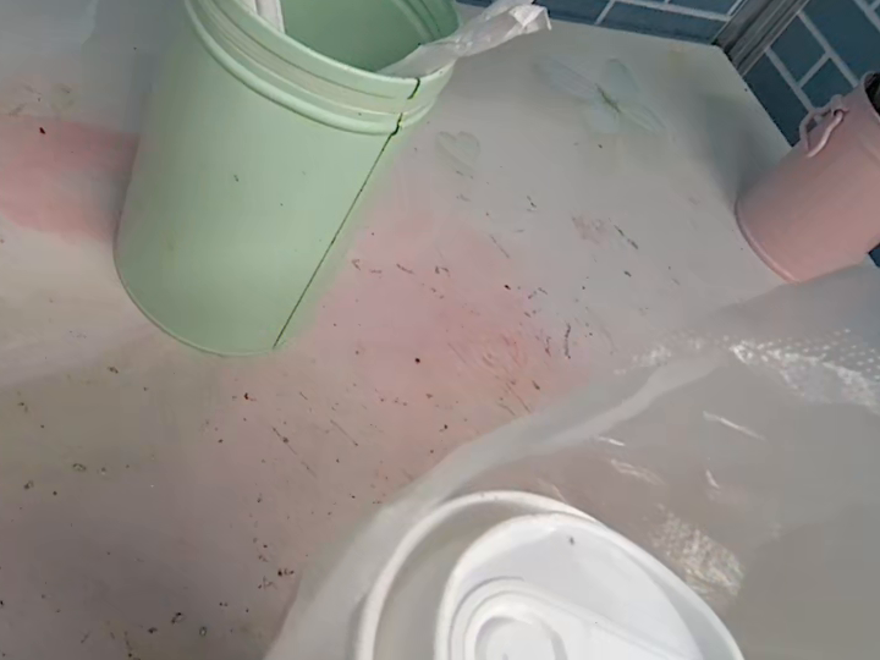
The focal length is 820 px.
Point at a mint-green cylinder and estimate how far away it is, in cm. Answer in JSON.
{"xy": [276, 121], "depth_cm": 29.4}
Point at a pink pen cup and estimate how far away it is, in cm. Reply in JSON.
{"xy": [847, 182], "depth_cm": 57.4}
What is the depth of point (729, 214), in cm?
64.4
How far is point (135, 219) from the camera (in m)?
0.36
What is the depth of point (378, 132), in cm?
30.2
